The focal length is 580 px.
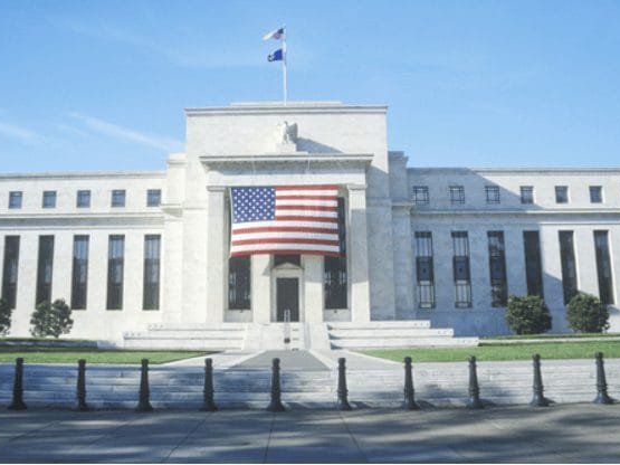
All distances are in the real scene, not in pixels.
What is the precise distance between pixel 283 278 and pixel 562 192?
2679 cm

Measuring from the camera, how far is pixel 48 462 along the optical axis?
807 centimetres

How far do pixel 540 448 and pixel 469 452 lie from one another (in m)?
1.19

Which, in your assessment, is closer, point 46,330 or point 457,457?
point 457,457

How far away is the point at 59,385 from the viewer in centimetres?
1521

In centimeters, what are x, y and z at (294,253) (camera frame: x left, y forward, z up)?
(106, 3905, -140)

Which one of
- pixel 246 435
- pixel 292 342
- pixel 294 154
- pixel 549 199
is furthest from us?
pixel 549 199

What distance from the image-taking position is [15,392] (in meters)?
13.8

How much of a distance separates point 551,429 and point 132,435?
302 inches

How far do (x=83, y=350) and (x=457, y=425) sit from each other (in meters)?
25.8

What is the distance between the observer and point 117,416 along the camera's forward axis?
12713 millimetres

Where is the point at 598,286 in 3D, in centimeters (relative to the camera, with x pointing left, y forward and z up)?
(-2440, 4937, -459)

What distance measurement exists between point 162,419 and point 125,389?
319cm

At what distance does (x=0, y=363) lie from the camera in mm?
19062

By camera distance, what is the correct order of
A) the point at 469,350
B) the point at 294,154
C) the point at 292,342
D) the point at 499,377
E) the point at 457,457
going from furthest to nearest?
the point at 294,154 → the point at 292,342 → the point at 469,350 → the point at 499,377 → the point at 457,457

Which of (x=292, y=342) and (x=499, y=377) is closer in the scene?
(x=499, y=377)

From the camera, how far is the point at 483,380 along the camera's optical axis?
15.4 meters

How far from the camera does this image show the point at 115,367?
1789 cm

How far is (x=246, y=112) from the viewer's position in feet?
153

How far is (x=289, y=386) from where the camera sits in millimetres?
15235

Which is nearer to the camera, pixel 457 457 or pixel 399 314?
pixel 457 457

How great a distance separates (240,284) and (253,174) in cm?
826

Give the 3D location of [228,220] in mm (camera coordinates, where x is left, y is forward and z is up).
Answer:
(6224, 43923, 896)
